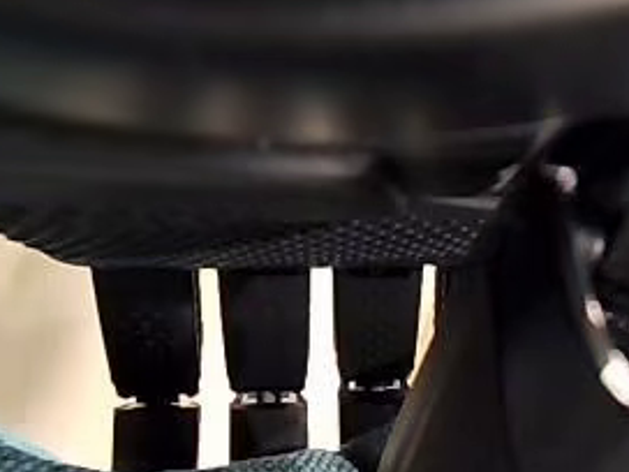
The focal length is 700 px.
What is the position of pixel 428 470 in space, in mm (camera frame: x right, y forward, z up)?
(12, 72, -25)

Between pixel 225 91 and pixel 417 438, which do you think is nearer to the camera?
pixel 225 91

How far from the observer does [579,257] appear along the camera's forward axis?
0.061 meters

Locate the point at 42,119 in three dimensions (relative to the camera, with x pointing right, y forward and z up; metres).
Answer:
(-0.020, 0.055, 0.008)

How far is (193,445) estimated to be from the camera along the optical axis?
14.2 centimetres

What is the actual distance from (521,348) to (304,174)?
25mm

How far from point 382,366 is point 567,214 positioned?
7.6 centimetres

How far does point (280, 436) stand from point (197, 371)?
0.022m

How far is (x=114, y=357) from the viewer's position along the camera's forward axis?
13.4cm

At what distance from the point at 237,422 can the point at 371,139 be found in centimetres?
9.8

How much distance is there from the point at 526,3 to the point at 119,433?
119 mm

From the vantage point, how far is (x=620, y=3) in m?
0.051

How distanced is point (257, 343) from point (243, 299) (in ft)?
0.045

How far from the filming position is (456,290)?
74 mm

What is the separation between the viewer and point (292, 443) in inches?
5.40

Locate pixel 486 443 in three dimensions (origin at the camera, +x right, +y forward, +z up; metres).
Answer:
(0.017, 0.065, -0.020)

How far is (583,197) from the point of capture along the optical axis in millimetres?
65

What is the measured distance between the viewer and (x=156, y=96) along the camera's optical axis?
2.16 inches

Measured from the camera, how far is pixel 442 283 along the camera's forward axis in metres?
0.086
